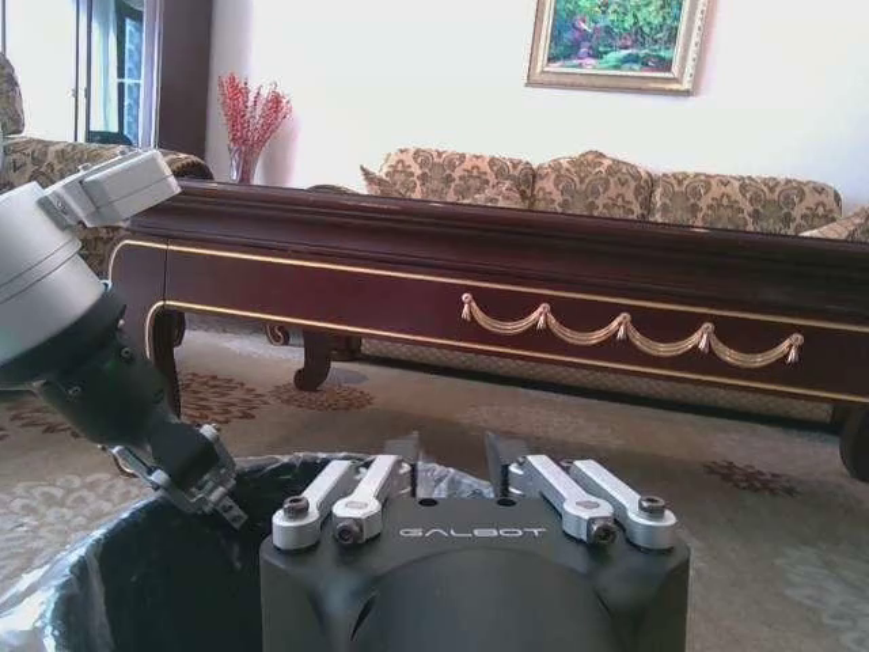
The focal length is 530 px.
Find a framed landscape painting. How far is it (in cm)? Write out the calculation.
Pixel: (592, 44)
Edges: (534, 39), (700, 47)
Apparent span = √((700 − 534)² + (47 − 39)²) = 166 px
Physical span ≈ 77.7 cm
Depth = focal length × physical span ÷ apparent span = 530 × 77.7 ÷ 166 = 248.1 cm
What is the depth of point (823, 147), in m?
2.443
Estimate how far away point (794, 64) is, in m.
2.430
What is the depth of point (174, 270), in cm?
86.0
